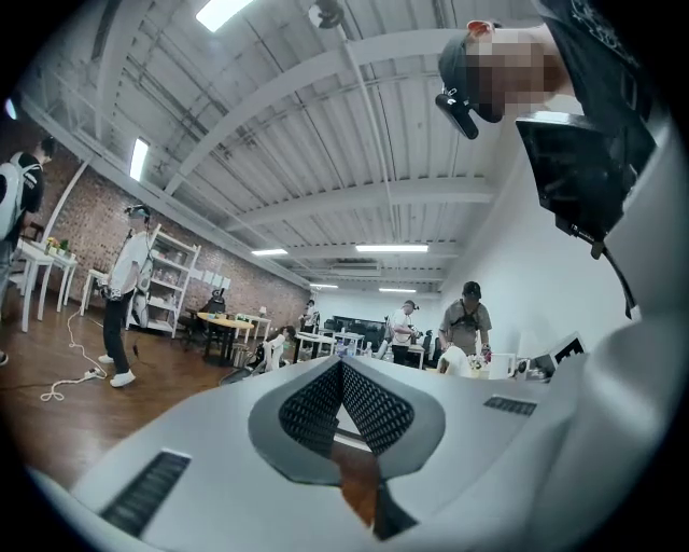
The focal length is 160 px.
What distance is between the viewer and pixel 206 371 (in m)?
1.689

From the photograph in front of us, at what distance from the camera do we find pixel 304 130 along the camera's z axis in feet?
4.836

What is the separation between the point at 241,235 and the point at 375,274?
3970 millimetres

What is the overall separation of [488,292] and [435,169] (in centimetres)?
188.5

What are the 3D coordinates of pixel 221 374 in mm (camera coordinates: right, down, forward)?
(-1716, 1451, 1789)

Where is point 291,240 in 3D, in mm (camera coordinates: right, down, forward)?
(-1369, -879, 4286)

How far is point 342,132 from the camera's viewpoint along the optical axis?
145.4 centimetres

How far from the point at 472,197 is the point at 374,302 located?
13.359 feet

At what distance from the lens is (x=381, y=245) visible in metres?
2.592

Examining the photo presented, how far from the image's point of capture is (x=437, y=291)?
4.833m

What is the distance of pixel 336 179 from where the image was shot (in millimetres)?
2137

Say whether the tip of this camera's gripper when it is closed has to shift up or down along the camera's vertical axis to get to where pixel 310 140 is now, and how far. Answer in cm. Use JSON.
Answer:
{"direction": "up", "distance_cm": 161.5}

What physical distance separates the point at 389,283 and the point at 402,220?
8.821ft

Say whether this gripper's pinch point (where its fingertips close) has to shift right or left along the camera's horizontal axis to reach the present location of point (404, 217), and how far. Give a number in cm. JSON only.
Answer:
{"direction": "right", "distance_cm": 109.8}

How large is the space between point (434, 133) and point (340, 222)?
2224mm

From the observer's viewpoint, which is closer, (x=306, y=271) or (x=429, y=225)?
(x=429, y=225)

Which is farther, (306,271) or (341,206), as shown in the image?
(306,271)

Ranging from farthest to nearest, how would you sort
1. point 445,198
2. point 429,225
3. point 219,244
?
point 219,244 → point 429,225 → point 445,198

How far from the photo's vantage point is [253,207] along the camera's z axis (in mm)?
2981

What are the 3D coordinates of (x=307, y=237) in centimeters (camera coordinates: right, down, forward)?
(-85.9, -89.4, 400.1)

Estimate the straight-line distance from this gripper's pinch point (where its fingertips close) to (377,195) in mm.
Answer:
2243

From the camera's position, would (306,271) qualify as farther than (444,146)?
Yes

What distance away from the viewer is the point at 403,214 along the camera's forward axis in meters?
2.612

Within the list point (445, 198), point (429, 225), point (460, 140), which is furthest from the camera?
point (429, 225)

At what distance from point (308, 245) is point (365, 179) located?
2.699 meters

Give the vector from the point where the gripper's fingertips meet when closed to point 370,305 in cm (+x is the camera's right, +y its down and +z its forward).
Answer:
(94.4, 100.2, 506.3)

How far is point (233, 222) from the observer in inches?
129.22
